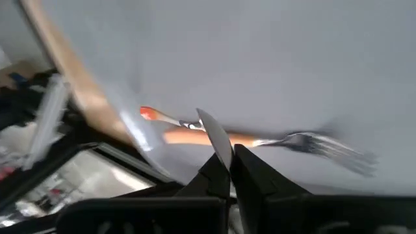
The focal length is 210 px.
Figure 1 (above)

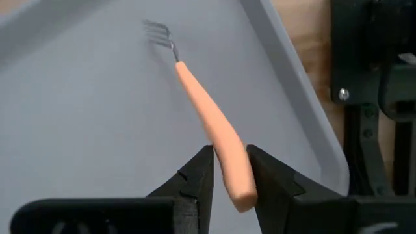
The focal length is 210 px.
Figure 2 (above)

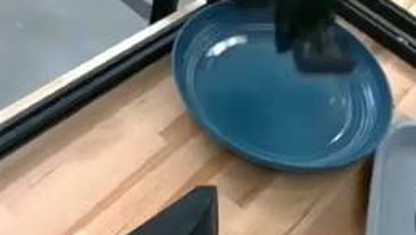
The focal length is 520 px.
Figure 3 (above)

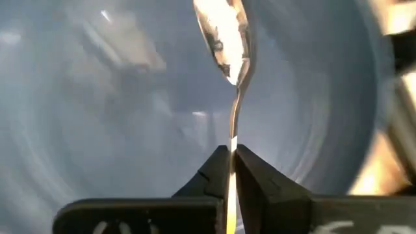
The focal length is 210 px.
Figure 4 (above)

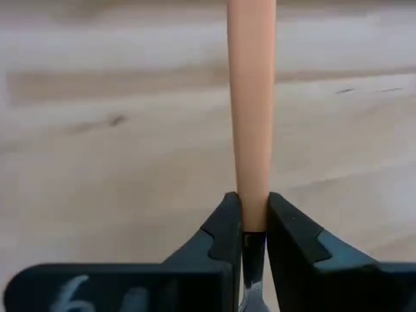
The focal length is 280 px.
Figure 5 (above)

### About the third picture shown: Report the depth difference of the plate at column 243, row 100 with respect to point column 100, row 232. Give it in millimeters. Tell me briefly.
By about 118 mm.

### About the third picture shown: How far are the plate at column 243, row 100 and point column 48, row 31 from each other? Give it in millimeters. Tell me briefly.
My estimate is 1418 mm.

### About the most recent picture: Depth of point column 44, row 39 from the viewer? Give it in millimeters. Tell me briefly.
It's 219 mm away.

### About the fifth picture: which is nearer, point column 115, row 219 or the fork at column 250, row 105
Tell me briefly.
The fork at column 250, row 105 is closer to the camera.

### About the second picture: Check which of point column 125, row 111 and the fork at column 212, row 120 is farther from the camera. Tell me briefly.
Farther: point column 125, row 111

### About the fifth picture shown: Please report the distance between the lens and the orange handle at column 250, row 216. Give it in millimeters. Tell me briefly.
Approximately 100 mm.

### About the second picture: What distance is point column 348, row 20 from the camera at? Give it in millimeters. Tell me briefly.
It's roughly 199 mm from the lens.

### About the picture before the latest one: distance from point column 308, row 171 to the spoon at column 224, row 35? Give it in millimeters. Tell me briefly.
It's about 122 mm.

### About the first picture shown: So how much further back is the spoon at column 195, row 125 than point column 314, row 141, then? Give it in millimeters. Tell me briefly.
Just about 59 mm.

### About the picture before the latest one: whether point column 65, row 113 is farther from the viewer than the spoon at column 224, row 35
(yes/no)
yes

